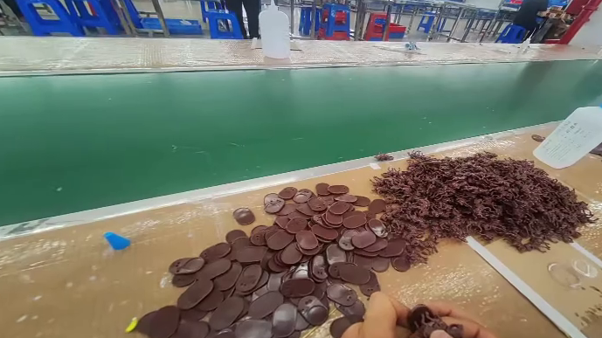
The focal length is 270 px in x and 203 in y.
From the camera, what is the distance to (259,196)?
16.22 inches

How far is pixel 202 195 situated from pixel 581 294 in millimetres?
517

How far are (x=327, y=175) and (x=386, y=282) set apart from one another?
0.222m

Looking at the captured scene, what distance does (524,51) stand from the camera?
1.401m

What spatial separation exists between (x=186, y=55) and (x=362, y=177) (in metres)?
0.814

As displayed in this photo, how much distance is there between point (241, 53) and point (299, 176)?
761 millimetres

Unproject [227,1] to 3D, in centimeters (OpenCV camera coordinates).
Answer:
(-75.9, -235.9, 300.3)

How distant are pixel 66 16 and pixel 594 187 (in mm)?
4229

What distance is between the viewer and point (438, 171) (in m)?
0.421

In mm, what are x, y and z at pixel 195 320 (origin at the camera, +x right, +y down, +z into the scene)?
(-95, 187, 287)

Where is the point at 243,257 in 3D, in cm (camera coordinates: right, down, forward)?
(-6.0, 13.0, 32.7)

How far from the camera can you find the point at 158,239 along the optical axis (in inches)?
14.41

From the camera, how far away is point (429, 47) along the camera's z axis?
123.1cm

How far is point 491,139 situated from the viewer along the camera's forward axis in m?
0.553

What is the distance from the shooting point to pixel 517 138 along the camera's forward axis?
1.805ft

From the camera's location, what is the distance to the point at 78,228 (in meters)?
0.387

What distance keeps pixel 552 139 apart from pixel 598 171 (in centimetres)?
15.4

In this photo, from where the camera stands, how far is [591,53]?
145.4 cm
